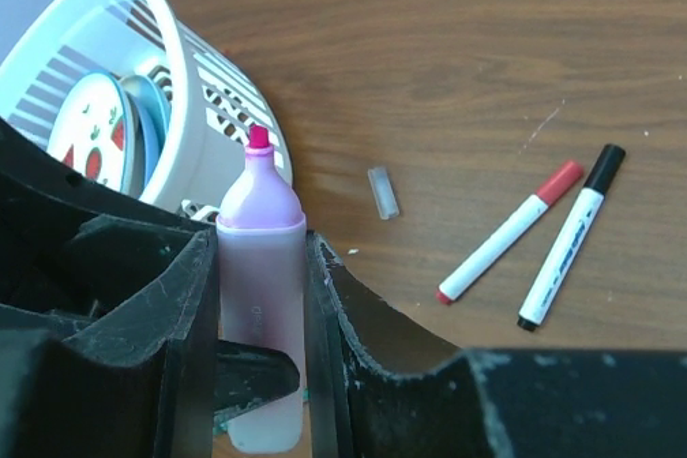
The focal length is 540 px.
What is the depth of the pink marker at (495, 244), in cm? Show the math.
True size ≈ 12.3 cm
Opposite edges: (439, 300), (578, 164)
Size in pixels = √((578 - 439)² + (300 - 164)²) = 194 px
Distance from the camera = focal length × true size / size in pixels = 540 × 12.3 / 194 = 34.2 cm
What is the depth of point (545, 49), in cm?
36.8
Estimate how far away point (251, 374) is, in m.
0.140
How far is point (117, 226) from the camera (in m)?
0.170
